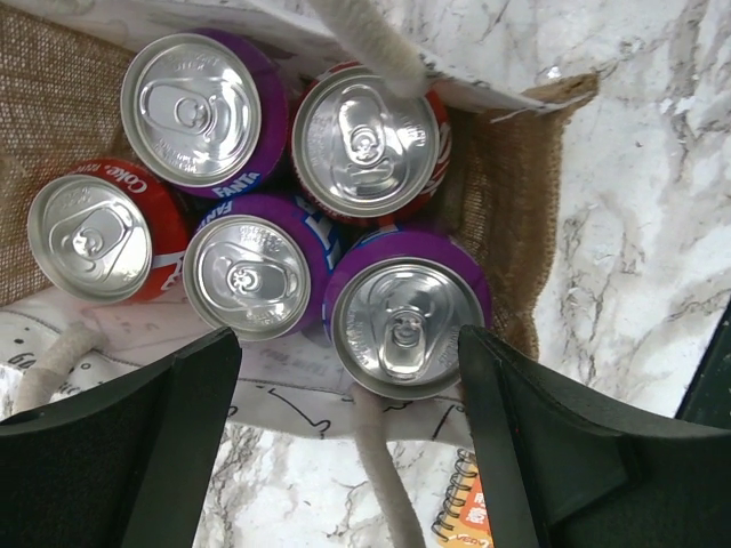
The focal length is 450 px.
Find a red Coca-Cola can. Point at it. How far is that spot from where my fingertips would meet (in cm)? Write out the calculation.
Where the fingertips would meet: pixel (347, 335), depth ≈ 14.9 cm
Red Coca-Cola can: pixel (107, 225), depth ≈ 18.0 cm
Ahead = object depth − fingertip depth = 18.0 − 14.9 = 3.1 cm
Right of the fingertips ≈ -9.9 cm
Down from the fingertips ≈ -4.1 cm
Total distance = √(ahead² + right² + down²) = √(3.1² + (-9.9)² + (-4.1)²) = 11.2 cm
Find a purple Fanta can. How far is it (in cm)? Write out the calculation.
Position in the image: (402, 291)
Opposite edges: (362, 383), (447, 237)
Size in the image = √((447 − 362)² + (383 − 237)²) = 169 px
Actual size ≈ 6.2 cm
Depth = focal length × actual size / size in the image = 450 × 6.2 / 169 = 16.5 cm
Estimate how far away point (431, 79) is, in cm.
11.9
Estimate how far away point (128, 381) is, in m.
0.095
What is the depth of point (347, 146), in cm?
16.5
